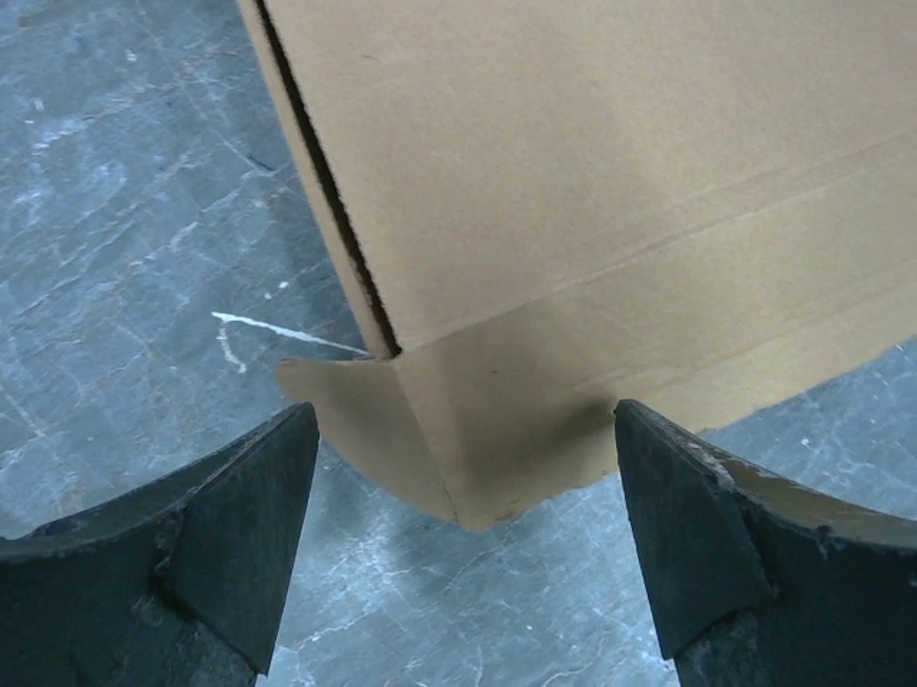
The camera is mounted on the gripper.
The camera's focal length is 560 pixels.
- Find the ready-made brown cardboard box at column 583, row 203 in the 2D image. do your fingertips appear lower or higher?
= lower
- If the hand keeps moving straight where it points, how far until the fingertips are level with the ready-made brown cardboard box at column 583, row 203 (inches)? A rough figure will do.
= 2
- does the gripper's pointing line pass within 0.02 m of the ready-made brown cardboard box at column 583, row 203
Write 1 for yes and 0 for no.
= 0
